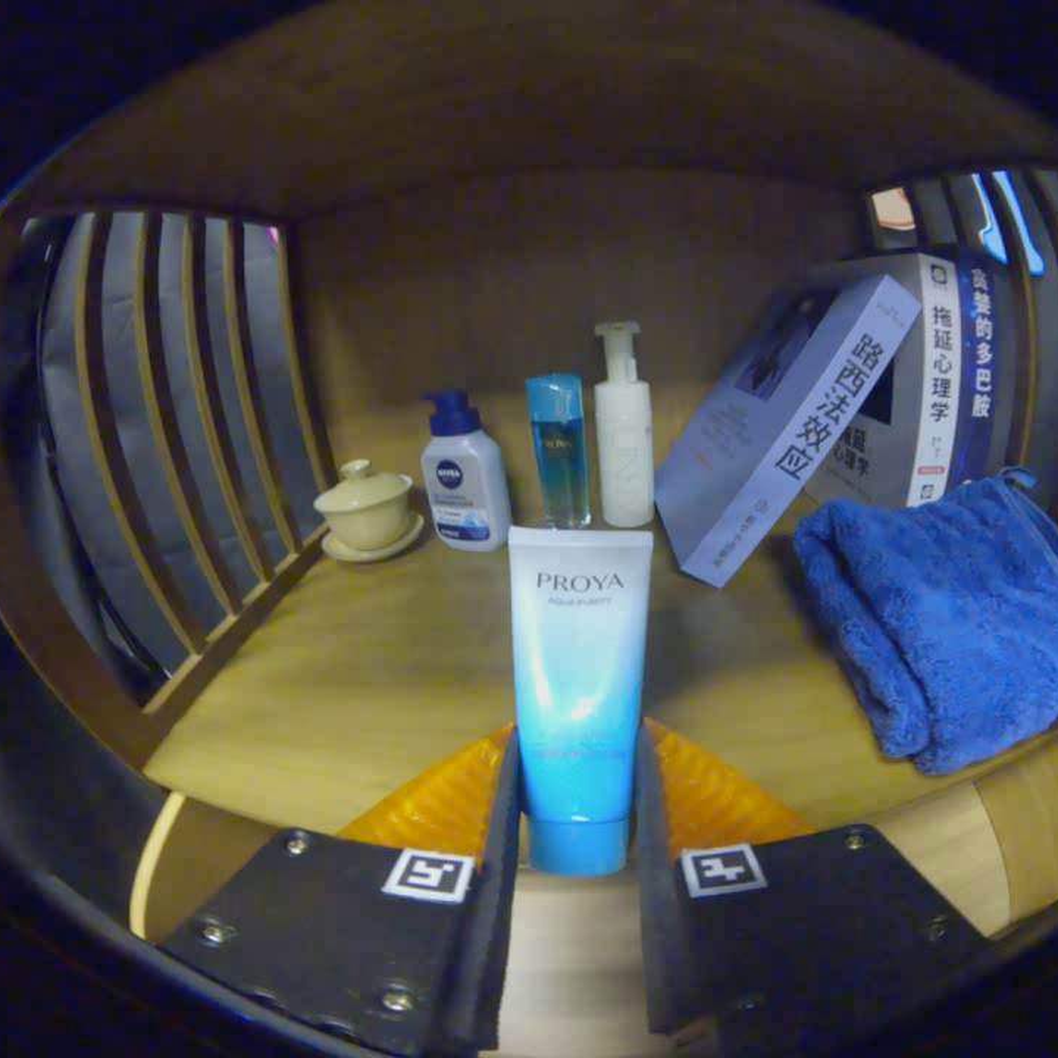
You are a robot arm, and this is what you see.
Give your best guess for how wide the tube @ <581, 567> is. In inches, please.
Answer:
It measures about 1.3 inches.
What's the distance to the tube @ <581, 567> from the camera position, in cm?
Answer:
12.3 centimetres, roughly.
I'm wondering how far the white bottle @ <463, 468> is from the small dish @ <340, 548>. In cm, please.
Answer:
Looks like 12.8 centimetres.
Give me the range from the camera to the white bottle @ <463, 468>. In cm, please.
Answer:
I'd say 32.9 centimetres.
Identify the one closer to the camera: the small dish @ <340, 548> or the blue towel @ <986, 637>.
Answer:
That would be the blue towel.
